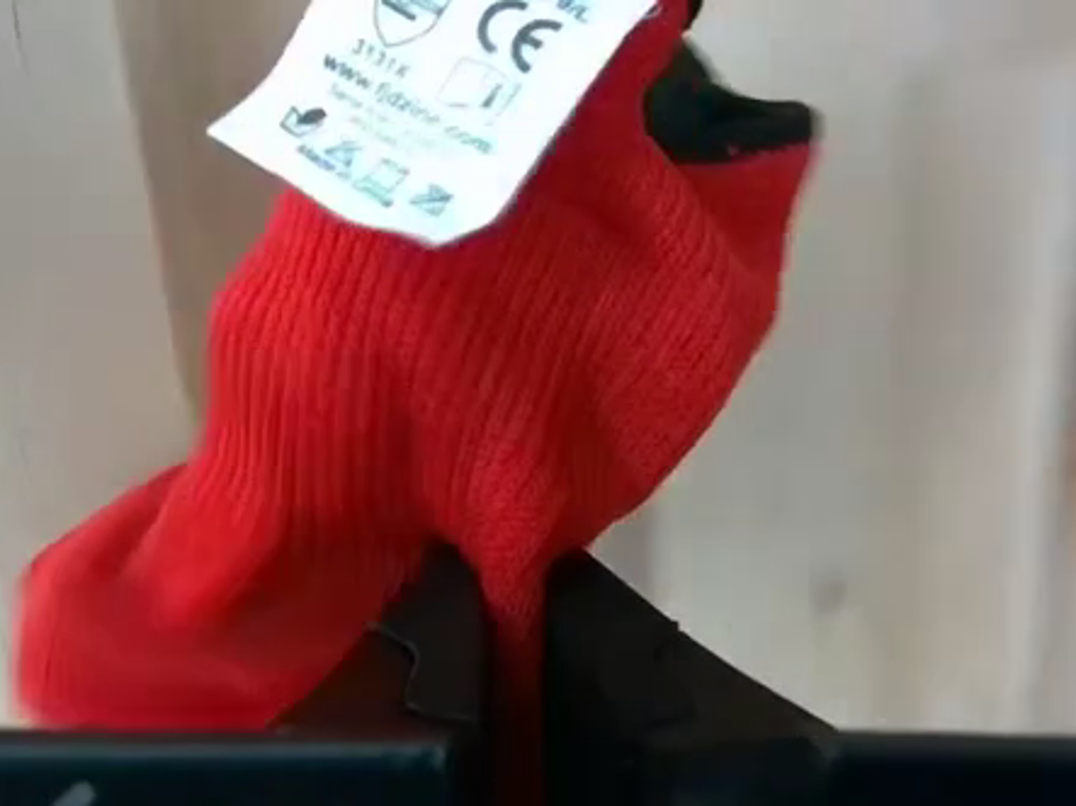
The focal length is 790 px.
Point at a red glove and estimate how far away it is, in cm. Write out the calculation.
Position in the image: (472, 389)
Endpoints: (217, 305), (656, 483)
Apparent size = sqrt((656 - 217)^2 + (483 - 305)^2) = 474 px
True size: about 5.8 cm
Depth = focal length * true size / apparent size = 790 * 5.8 / 474 = 9.7 cm
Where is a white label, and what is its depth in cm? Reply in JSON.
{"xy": [411, 105], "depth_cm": 7.7}
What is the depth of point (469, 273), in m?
0.09
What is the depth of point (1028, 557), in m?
0.17
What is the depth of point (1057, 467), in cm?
16.7
